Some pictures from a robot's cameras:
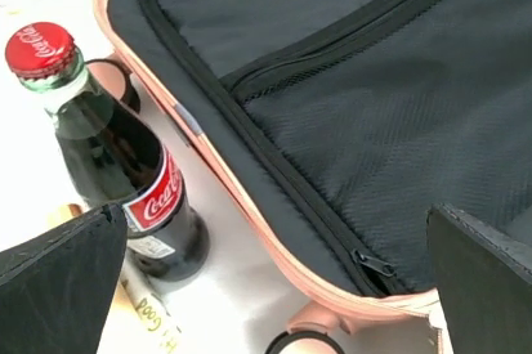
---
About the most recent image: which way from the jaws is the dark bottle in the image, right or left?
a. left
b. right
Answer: a
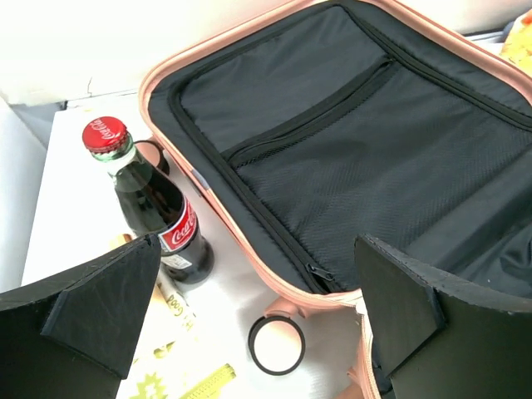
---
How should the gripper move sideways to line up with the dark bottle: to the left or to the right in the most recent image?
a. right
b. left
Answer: b
